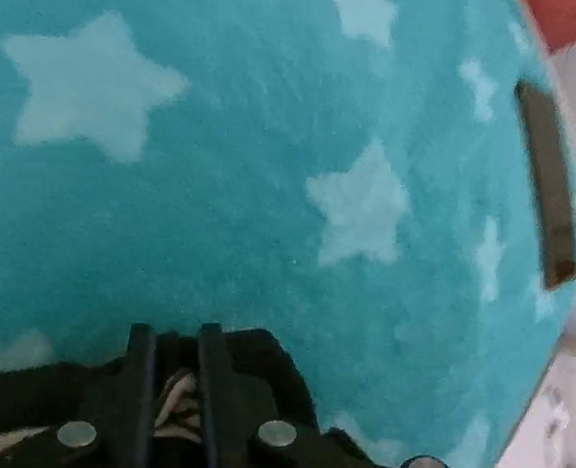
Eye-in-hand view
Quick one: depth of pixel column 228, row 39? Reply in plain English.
Seen from the camera, pixel column 228, row 39 lies at a depth of 175 mm.
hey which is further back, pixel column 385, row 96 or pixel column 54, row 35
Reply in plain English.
Seen from the camera, of pixel column 385, row 96 and pixel column 54, row 35 the further one is pixel column 385, row 96.
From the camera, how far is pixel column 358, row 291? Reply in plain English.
Pixel column 358, row 291 has a depth from the camera of 201 mm.
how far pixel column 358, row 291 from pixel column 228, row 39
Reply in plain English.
The 3D distance between pixel column 358, row 291 and pixel column 228, row 39 comes to 114 mm.
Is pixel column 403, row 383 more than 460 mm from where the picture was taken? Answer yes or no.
No.
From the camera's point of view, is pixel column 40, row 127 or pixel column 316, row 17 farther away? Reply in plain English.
In terms of distance to the camera, between pixel column 316, row 17 and pixel column 40, row 127 the larger belongs to pixel column 316, row 17.
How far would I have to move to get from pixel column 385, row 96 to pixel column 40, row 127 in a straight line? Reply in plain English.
Pixel column 385, row 96 and pixel column 40, row 127 sit about 163 mm from each other.
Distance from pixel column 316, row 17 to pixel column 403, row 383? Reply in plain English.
A straight line from pixel column 403, row 383 to pixel column 316, row 17 would be 170 mm long.
